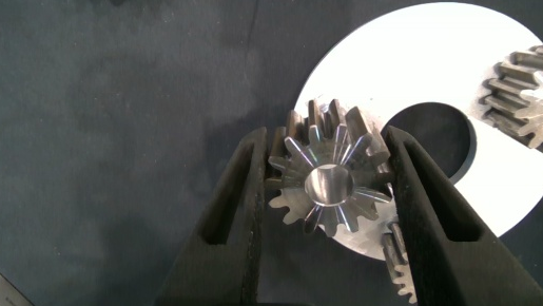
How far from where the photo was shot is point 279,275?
0.686ft

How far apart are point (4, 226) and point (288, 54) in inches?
7.92

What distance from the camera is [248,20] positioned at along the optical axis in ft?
0.518

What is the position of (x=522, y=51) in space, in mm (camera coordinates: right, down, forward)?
(111, -45, 143)

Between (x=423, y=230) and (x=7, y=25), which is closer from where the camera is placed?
(x=423, y=230)

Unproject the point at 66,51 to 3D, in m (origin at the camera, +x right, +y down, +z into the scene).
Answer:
(-0.100, -0.050, 0.174)

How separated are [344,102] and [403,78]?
0.029 m

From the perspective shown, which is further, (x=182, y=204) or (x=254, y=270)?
(x=182, y=204)

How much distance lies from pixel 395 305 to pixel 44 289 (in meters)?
0.229

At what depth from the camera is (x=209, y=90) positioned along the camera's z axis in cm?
17.2

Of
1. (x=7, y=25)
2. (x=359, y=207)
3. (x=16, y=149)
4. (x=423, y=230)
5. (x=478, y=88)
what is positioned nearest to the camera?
(x=423, y=230)

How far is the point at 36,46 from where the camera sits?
175 millimetres

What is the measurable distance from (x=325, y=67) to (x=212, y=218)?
0.100 meters

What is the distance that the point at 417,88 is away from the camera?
0.511ft

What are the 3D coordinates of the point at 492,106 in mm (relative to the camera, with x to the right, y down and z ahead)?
(102, -22, 150)

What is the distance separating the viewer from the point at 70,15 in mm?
168

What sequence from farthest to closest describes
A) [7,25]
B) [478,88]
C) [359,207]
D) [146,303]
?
[146,303] > [7,25] > [478,88] > [359,207]

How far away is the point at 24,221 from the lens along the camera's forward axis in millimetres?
215

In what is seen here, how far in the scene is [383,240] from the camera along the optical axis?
0.575ft

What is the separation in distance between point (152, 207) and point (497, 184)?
18.8 cm

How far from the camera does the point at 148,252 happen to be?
0.214m

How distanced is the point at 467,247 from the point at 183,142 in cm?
14.6

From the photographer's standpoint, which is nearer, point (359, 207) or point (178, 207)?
point (359, 207)
